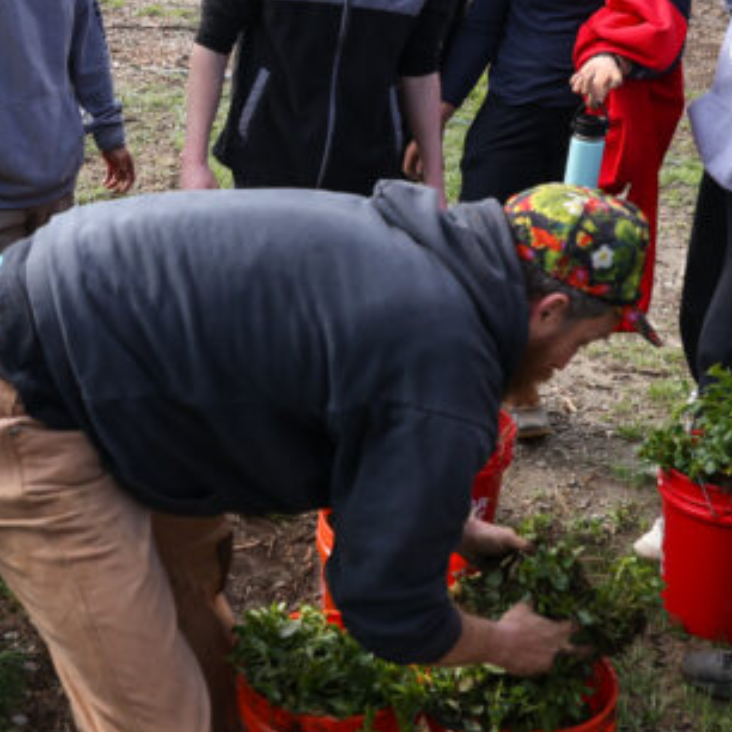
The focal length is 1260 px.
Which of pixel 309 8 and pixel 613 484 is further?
pixel 613 484

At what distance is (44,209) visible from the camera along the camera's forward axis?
12.5 ft

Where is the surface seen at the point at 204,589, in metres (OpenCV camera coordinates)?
(-0.35, 0.49, 2.73)

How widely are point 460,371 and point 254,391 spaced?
0.32 meters

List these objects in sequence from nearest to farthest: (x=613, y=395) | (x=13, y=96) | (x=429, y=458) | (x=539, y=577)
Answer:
(x=429, y=458)
(x=539, y=577)
(x=13, y=96)
(x=613, y=395)

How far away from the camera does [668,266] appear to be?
659 cm

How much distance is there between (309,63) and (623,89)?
0.94 metres

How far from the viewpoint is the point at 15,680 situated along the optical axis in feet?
10.9

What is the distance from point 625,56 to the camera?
3812 mm

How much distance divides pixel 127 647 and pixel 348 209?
83 cm

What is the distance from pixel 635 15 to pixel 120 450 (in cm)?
247

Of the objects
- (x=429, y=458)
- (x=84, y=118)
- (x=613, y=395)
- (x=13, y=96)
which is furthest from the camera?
(x=613, y=395)

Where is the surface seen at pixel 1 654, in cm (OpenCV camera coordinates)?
(-100, 80, 339)

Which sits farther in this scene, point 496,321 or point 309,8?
point 309,8

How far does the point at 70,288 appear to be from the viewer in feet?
6.55

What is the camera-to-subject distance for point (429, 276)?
1.93m

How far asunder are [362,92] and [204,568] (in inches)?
69.0

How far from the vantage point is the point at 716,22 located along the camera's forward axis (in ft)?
42.9

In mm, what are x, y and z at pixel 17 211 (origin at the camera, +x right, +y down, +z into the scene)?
(-1064, -473, 3748)

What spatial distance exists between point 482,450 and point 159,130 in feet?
21.9

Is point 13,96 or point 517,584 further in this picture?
point 13,96

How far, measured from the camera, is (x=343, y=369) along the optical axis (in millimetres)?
1916

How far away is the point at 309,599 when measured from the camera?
12.6 feet
